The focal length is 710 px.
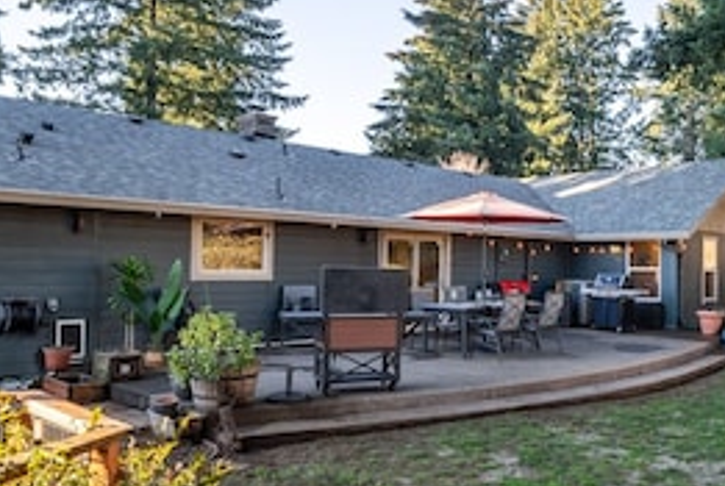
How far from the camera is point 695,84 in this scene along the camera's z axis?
52.6 feet

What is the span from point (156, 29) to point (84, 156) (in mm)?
16291

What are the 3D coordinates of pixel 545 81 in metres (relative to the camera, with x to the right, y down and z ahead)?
(8.95, -7.61, 32.60)

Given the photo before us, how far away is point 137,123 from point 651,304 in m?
10.9

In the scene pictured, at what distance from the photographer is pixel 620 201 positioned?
16735mm

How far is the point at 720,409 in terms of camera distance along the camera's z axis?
7834mm

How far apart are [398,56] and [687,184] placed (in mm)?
15663

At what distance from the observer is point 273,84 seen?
1177 inches

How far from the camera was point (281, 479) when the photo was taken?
18.7 feet

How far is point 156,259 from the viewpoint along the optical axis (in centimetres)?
1091

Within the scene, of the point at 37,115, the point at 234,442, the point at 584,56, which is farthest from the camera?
the point at 584,56

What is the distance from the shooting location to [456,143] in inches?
1071

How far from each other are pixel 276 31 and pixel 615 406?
24757 millimetres

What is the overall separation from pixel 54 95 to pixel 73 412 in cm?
2459

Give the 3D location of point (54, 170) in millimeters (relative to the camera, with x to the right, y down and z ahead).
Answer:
(-3985, -953, 10441)

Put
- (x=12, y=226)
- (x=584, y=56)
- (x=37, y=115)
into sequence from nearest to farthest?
(x=12, y=226) → (x=37, y=115) → (x=584, y=56)

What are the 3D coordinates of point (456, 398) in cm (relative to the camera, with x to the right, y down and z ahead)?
(111, 173, 771)

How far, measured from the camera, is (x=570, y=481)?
5.38m

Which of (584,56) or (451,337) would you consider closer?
(451,337)

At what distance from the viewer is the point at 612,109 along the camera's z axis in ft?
113

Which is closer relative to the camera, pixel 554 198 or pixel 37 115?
pixel 37 115

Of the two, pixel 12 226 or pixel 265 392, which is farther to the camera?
pixel 12 226

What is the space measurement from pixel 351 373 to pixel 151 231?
180 inches
